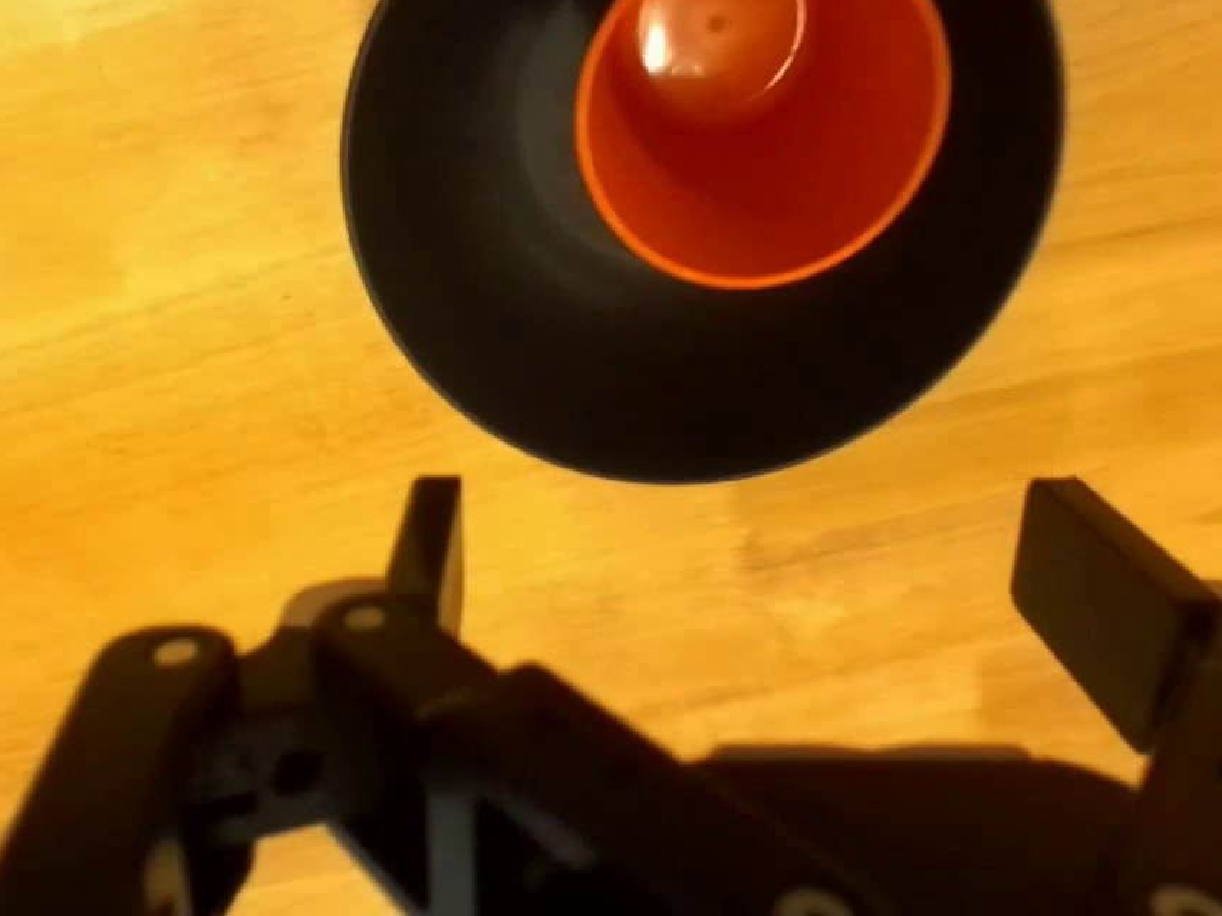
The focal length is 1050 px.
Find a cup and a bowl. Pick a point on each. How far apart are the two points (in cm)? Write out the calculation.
Cup: at (777, 171), depth ≈ 28.9 cm
Bowl: at (659, 385), depth ≈ 32.9 cm
Difference in the image plane ≈ 6.5 cm
Depth difference = 32.9 − 28.9 = 4.0 cm
Distance = √(difference in the image plane² + depth difference²) = √(6.5² + 4.0²) = 7.6 cm
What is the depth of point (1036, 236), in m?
0.27
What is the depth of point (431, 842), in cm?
9.9
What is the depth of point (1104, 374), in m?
0.36
